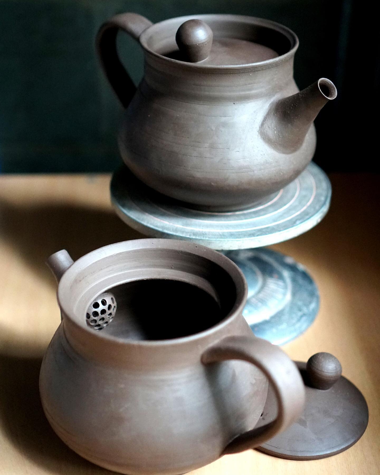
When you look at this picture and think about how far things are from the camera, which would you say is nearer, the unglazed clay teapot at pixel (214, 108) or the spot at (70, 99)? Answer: the unglazed clay teapot at pixel (214, 108)
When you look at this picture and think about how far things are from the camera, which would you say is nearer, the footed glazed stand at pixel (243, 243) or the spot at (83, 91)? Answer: the footed glazed stand at pixel (243, 243)
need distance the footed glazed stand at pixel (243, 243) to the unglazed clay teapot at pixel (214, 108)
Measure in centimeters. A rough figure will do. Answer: approximately 9 centimeters
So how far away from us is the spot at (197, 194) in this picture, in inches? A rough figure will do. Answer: approximately 23 inches
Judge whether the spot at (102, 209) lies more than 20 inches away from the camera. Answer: yes
